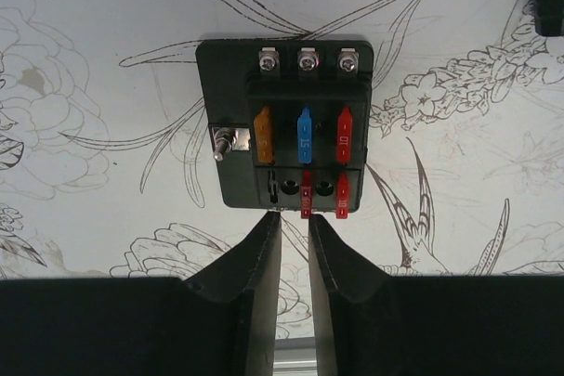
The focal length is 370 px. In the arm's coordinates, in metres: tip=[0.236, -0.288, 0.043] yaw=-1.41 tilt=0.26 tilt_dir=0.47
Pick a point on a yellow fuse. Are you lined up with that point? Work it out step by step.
Yellow fuse: at (263, 125)
Where the gripper would land: (286, 195)
Gap right in the image ≈ -0.007 m
Gap up in the image ≈ 0.037 m
Image right, in the arm's axes = (cos(yaw), sin(yaw)) = (cos(-1.41), sin(-1.41)) = (0.160, -0.987)
Image up, in the arm's axes = (-sin(yaw), cos(yaw)) = (0.987, 0.160)
Move = gap right × image right + gap up × image up = -0.007 × (0.160, -0.987) + 0.037 × (0.987, 0.160) = (0.035, 0.013) m
Target = tip + move = (0.236, -0.288) + (0.035, 0.013) = (0.271, -0.275) m
Distance to move = √(0.035² + 0.013²) = 0.037 m
Lined up (within 0.02 m)? 0.037 ≥ 0.02, so no
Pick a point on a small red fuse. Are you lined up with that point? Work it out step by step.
Small red fuse: at (307, 181)
Where the gripper would land: (286, 195)
Gap right in the image ≈ 0.009 m
Gap up in the image ≈ 0.010 m
Image right, in the arm's axes = (cos(yaw), sin(yaw)) = (cos(-1.41), sin(-1.41)) = (0.160, -0.987)
Image up, in the arm's axes = (-sin(yaw), cos(yaw)) = (0.987, 0.160)
Move = gap right × image right + gap up × image up = 0.009 × (0.160, -0.987) + 0.010 × (0.987, 0.160) = (0.011, -0.007) m
Target = tip + move = (0.236, -0.288) + (0.011, -0.007) = (0.247, -0.295) m
Distance to move = √(0.011² + (-0.007)²) = 0.013 m
Lined up (within 0.02 m)? 0.013 < 0.02, so yes
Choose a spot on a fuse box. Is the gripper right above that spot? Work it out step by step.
Fuse box: at (288, 102)
Where the gripper would land: (286, 195)
Gap right in the image ≈ 0.002 m
Gap up in the image ≈ 0.044 m
Image right, in the arm's axes = (cos(yaw), sin(yaw)) = (cos(-1.41), sin(-1.41)) = (0.160, -0.987)
Image up, in the arm's axes = (-sin(yaw), cos(yaw)) = (0.987, 0.160)
Move = gap right × image right + gap up × image up = 0.002 × (0.160, -0.987) + 0.044 × (0.987, 0.160) = (0.044, 0.005) m
Target = tip + move = (0.236, -0.288) + (0.044, 0.005) = (0.280, -0.283) m
Distance to move = √(0.044² + 0.005²) = 0.044 m
Lined up (within 0.02 m)? 0.044 ≥ 0.02, so no
